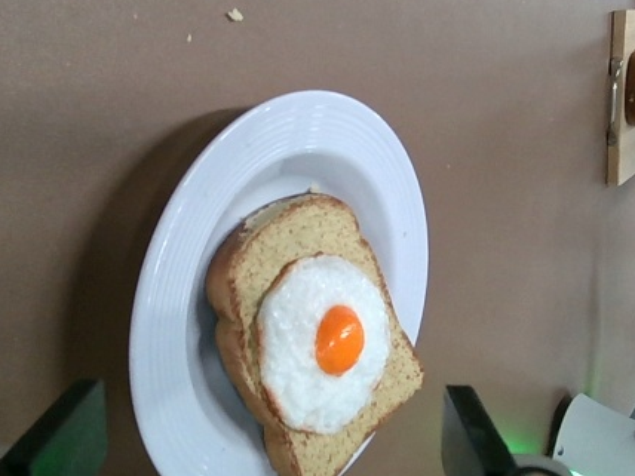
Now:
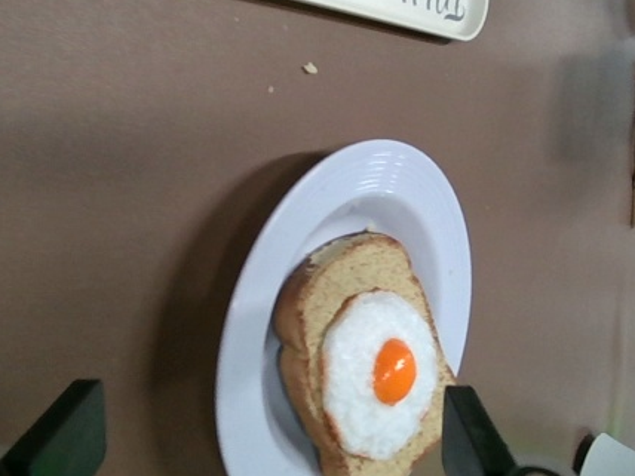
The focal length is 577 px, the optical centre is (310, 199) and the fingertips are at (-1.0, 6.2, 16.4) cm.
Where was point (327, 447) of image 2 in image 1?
[268, 422]
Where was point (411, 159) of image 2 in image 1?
[353, 112]
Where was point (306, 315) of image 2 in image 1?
[238, 283]
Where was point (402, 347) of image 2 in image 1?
[349, 314]
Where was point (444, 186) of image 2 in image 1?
[392, 141]
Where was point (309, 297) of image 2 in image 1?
[241, 264]
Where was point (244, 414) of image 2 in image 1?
[167, 391]
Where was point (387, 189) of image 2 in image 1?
[327, 145]
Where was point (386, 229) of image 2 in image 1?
[329, 189]
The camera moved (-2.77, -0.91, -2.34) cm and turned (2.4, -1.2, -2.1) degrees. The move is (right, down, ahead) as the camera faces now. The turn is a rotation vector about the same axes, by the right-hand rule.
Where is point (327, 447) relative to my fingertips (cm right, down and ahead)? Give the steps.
Same point in image 1: (268, 422)
Lens distortion: small
With the camera's turn undone = (268, 422) rotated by (-2.4, 1.2, 2.1) degrees = (271, 448)
Parallax in x = 271 - 327 = -56 px
Pixels from centre = 271 - 310 = -39 px
Depth = (focal length * move right - pixels from centre * move ahead) / parallax = (577 * (-2.77) - (-39) * (-2.34)) / (-56) = (-1598.29 - 91.26) / (-56) = -1689.55 / (-56) = 30.2 cm
Right of the camera = (x - centre x) * depth / focal length = (327 - 310) * 30.2 / 577 = 0.9 cm
Down from the camera = (y - centre y) * depth / focal length = (447 - 199) * 30.2 / 577 = 13.0 cm
From the fingertips = (right, down, depth) - fingertips = (0.9, 13.0, 30.2) - (-1.0, 6.2, 16.4) = (1.9, 6.8, 13.8) cm
Is that point where the fingertips would close? no
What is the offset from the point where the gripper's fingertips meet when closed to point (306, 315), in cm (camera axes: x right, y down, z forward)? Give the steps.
Same point in image 1: (238, 283)
Lens distortion: small
With the camera's turn undone = (238, 283) rotated by (-2.4, 1.2, 2.1) degrees = (246, 305)
Parallax in x = 246 - 306 = -60 px
Pixels from centre = 246 - 310 = -64 px
Depth = (focal length * move right - pixels from centre * move ahead) / parallax = (577 * (-2.77) - (-64) * (-2.34)) / (-60) = (-1598.29 - 149.76) / (-60) = -1748.05 / (-60) = 29.1 cm
Right of the camera = (x - centre x) * depth / focal length = (306 - 310) * 29.1 / 577 = -0.2 cm
Down from the camera = (y - centre y) * depth / focal length = (315 - 199) * 29.1 / 577 = 5.9 cm
From the fingertips = (right, down, depth) - fingertips = (-0.2, 5.9, 29.1) - (-1.0, 6.2, 16.4) = (0.8, -0.3, 12.7) cm
Is that point where the fingertips would close? no
